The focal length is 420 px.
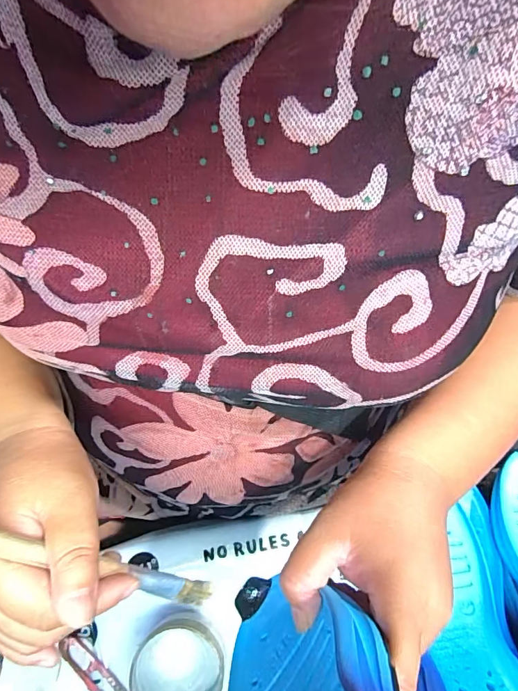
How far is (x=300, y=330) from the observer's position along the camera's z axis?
0.635 ft

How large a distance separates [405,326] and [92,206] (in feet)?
0.47

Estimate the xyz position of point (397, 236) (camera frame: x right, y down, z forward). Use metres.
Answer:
(0.052, -0.040, 0.168)

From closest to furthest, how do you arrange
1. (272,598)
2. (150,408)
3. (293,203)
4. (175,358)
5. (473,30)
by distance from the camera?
(473,30) < (293,203) < (175,358) < (272,598) < (150,408)

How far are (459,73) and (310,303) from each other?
3.47 inches

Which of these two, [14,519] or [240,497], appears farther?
[240,497]

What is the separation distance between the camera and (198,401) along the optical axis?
28.1 centimetres

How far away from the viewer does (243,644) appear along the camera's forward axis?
0.793 ft

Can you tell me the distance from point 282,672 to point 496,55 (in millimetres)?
269

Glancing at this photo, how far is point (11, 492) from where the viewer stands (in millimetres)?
197

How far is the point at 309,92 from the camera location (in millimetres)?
161

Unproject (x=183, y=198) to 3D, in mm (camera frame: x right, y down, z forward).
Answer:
(-31, -59, 180)

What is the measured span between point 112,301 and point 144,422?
12.1cm

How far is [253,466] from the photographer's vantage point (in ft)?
1.01

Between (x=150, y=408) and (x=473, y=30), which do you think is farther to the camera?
(x=150, y=408)

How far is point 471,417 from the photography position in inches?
10.01

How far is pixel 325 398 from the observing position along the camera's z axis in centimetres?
21.6

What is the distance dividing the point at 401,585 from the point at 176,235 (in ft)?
0.62

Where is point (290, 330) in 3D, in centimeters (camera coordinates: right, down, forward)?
(1.4, -0.6, 19.4)

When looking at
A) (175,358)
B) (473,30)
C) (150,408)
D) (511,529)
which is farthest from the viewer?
(511,529)

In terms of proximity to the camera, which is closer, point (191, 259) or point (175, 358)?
point (191, 259)

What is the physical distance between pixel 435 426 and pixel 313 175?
161 millimetres

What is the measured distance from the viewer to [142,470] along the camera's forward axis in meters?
0.32
